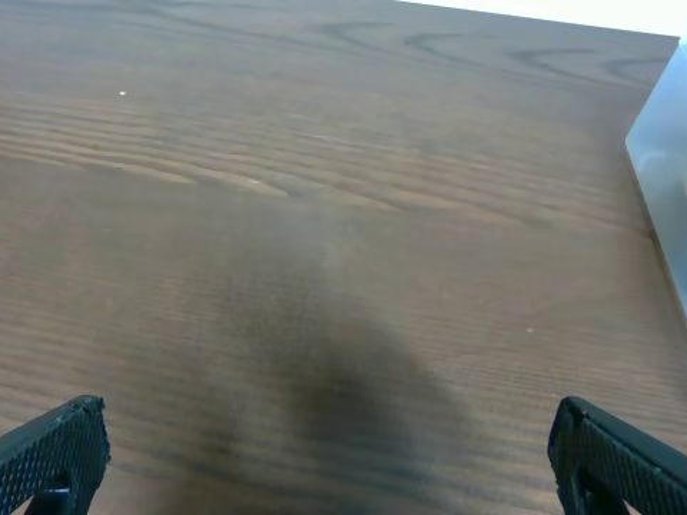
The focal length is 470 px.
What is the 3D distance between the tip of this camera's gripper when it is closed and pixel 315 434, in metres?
0.125

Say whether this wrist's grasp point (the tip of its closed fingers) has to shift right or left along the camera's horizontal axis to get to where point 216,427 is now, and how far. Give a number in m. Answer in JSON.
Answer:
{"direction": "left", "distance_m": 0.052}

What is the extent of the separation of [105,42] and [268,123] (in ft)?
0.626

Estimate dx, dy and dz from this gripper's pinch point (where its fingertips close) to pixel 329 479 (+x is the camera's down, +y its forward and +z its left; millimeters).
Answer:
(62, 104, 1)

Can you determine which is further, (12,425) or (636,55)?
(636,55)

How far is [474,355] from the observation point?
24.7 centimetres

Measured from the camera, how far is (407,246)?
0.957ft

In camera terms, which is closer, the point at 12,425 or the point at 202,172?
the point at 12,425

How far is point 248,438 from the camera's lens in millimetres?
206

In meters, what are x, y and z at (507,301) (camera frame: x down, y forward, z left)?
(0.025, 0.274, -0.095)

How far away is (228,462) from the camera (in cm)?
19.8

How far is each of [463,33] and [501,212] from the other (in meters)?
0.272

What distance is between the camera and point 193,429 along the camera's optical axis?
0.205 m

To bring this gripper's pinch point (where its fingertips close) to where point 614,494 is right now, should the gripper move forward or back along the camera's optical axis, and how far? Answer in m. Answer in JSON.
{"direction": "back", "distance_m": 0.021}

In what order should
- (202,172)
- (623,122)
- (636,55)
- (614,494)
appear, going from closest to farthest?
(614,494) → (202,172) → (623,122) → (636,55)

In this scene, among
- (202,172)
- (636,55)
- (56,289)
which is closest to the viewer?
(56,289)

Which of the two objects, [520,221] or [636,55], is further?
[636,55]

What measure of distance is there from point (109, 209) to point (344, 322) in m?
0.163

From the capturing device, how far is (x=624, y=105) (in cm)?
43.6

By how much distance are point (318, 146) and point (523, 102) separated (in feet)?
0.656

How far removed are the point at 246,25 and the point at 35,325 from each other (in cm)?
35.8

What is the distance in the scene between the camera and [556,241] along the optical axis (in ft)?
1.017

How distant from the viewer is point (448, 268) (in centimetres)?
28.4

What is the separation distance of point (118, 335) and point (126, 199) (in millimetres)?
100

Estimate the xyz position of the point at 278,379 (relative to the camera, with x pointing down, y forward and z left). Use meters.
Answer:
(0.060, 0.225, 0.032)

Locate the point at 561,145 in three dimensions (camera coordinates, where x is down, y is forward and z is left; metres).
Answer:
(-0.091, 0.382, -0.176)

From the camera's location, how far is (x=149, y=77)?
0.380 meters
